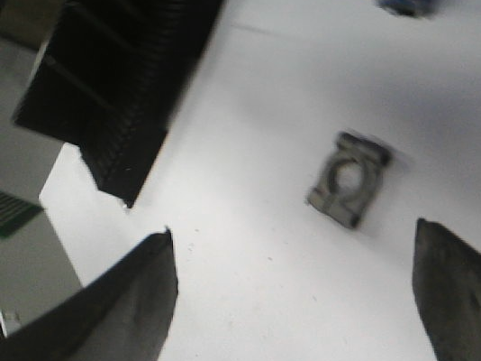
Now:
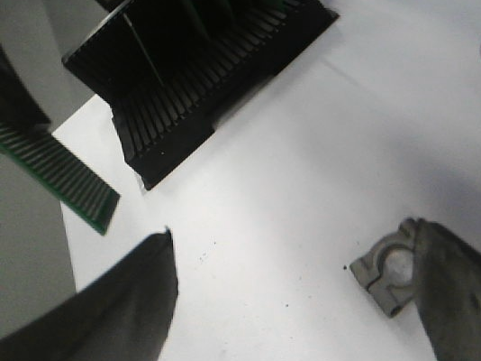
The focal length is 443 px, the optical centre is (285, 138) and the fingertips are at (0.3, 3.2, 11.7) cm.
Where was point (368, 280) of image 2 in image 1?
[323, 204]
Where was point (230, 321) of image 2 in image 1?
[228, 294]
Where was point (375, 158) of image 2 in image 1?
[302, 92]
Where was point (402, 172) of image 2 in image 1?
[328, 95]
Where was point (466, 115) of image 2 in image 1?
[362, 17]
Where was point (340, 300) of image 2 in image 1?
[310, 234]
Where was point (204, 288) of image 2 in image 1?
[199, 274]
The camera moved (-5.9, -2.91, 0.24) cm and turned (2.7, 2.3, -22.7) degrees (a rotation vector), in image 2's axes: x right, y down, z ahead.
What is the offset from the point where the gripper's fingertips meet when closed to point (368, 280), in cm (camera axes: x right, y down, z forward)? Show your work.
In image 1: (323, 204)
Lens distortion: small
Without the rotation = (323, 204) rotated by (-2.7, -2.3, 22.7) degrees = (273, 231)
Parallax in x = 273 − 368 = -95 px
Pixels from centre = 273 − 285 = -12 px
Depth = (focal length × move right − pixels from centre × move ahead) / parallax = (443 × (-5.9) − (-12) × 0.24) / (-95) = (-2613.7 − (-2.88)) / (-95) = -2610.82 / (-95) = 27.5 cm
Right of the camera = (x − centre x) × depth / focal length = (368 − 285) × 27.5 / 443 = 5.2 cm
Down from the camera = (y − centre y) × depth / focal length = (280 − 138) × 27.5 / 443 = 8.8 cm
Offset = (right, down, depth) − fingertips = (5.2, 8.8, 27.5) − (0.3, 3.2, 11.7) = (4.9, 5.6, 15.8) cm
Would the fingertips close on that exact spot? no
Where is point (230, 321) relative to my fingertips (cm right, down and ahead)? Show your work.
In image 1: (228, 294)
Lens distortion: small
Without the rotation = (228, 294) rotated by (-2.7, -2.3, 22.7) degrees = (148, 280)
Parallax in x = 148 − 230 = -82 px
Pixels from centre = 148 − 285 = -137 px
Depth = (focal length × move right − pixels from centre × move ahead) / parallax = (443 × (-5.9) − (-137) × 0.24) / (-82) = (-2613.7 − (-32.88)) / (-82) = -2580.82 / (-82) = 31.5 cm
Right of the camera = (x − centre x) × depth / focal length = (230 − 285) × 31.5 / 443 = -3.9 cm
Down from the camera = (y − centre y) × depth / focal length = (321 − 138) × 31.5 / 443 = 13.0 cm
Offset = (right, down, depth) − fingertips = (-3.9, 13.0, 31.5) − (0.3, 3.2, 11.7) = (-4.2, 9.8, 19.8) cm
Would the fingertips close on that exact spot? no
